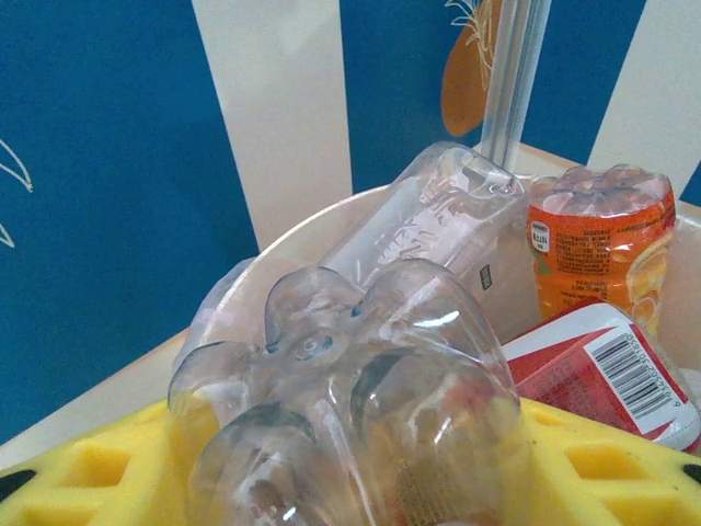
From the camera's viewpoint, is the spot at pixel (681, 44) closer in than the spot at pixel (139, 190)?
a. Yes
b. No
Answer: b.
How far is the spot at pixel (32, 56) from where the picture was taken?
a. 46.6 cm
b. 93.5 cm
c. 23.3 cm
d. 11.6 cm
Answer: c.
How far does the spot at pixel (117, 436) lie from the point of view of this shot?
a. 3.5 cm
b. 15.2 cm
c. 7.3 cm
Answer: c.
Measured from the camera, is the spot at pixel (517, 322) farther than the spot at pixel (308, 455)?
a. No
b. Yes
Answer: b.
How far from the spot at pixel (517, 322) is the spot at pixel (308, 455)?
a. 20.2 cm
b. 34.0 cm
Answer: a.
